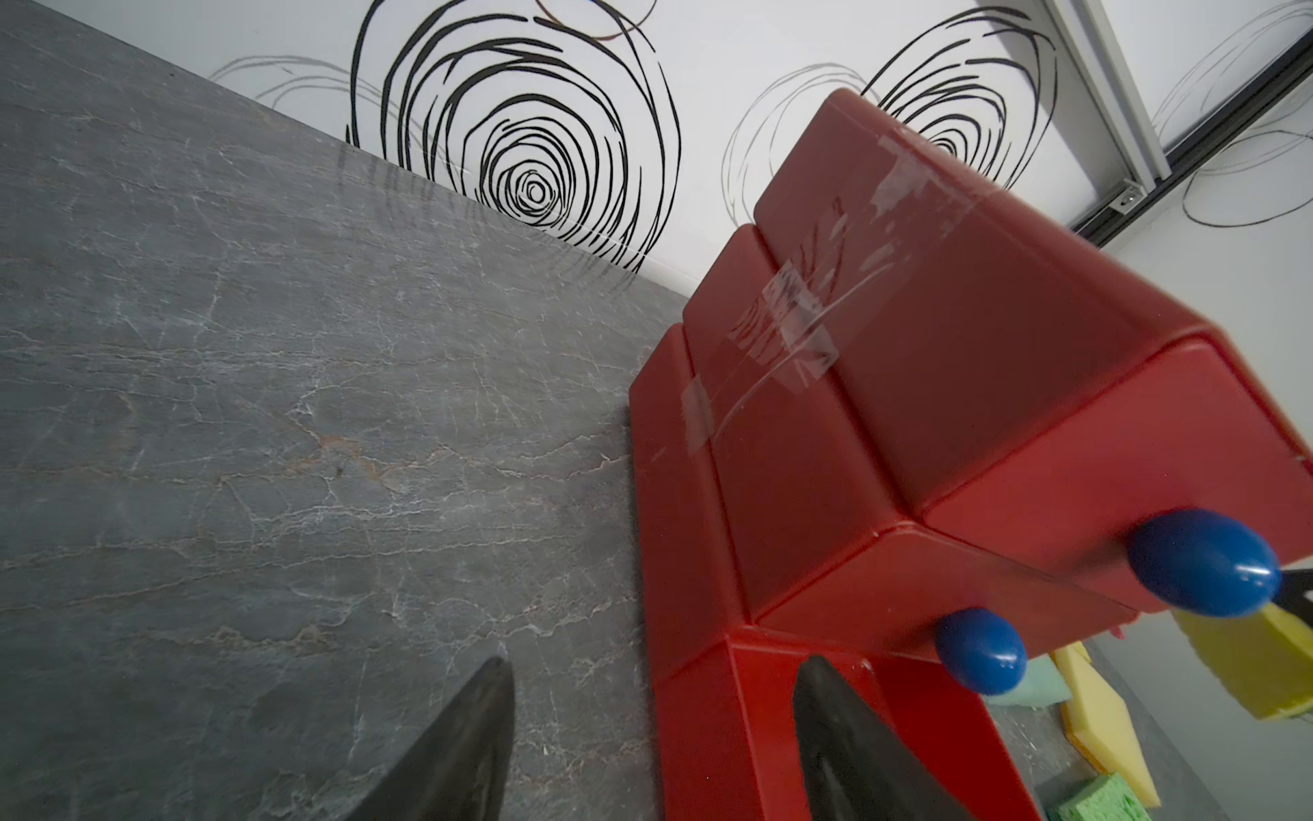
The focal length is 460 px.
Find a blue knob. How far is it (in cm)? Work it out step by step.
Pixel: (978, 642)
Edge pixels: (944, 666), (1019, 636)
Size in pixels = √((1019 − 944)² + (666 − 636)²) = 81 px
Physical size ≈ 3.0 cm
Depth = focal length × physical size ÷ size in pixels = 460 × 3.0 ÷ 81 = 17.0 cm
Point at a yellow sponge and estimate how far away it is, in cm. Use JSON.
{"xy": [1096, 716], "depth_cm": 42.5}
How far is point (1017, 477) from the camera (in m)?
0.12
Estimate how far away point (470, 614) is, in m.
0.20
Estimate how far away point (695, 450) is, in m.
0.24
